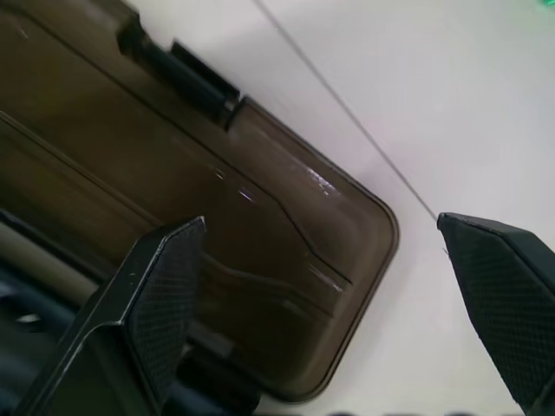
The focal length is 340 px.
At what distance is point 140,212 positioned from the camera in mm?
128

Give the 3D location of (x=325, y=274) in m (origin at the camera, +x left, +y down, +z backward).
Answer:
(-0.023, 0.030, -0.152)

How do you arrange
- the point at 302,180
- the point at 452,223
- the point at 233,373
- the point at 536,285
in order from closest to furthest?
the point at 536,285 → the point at 452,223 → the point at 233,373 → the point at 302,180

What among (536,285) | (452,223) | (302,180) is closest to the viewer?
(536,285)

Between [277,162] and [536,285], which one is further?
[277,162]

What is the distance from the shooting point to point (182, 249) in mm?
84

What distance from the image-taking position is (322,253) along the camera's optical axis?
154mm

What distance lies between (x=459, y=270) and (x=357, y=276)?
7.0 cm

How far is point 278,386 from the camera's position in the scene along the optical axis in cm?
12.8

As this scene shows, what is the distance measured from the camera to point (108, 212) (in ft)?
0.406

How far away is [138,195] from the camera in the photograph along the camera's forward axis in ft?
0.426

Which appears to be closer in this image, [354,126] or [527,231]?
[527,231]

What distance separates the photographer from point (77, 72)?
13.4 cm

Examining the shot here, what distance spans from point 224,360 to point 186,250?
58 millimetres

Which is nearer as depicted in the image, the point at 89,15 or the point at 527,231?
the point at 527,231

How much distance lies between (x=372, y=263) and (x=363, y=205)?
0.028 m

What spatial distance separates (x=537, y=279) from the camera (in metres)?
0.062

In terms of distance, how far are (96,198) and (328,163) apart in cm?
10.5

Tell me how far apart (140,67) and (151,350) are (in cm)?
12.5

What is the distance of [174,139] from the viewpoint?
0.470 feet

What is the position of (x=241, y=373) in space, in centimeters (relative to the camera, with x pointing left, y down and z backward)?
(1.2, 6.1, -12.4)

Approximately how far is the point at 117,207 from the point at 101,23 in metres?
0.082

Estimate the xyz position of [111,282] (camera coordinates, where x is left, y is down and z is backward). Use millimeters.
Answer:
(31, 14, -64)
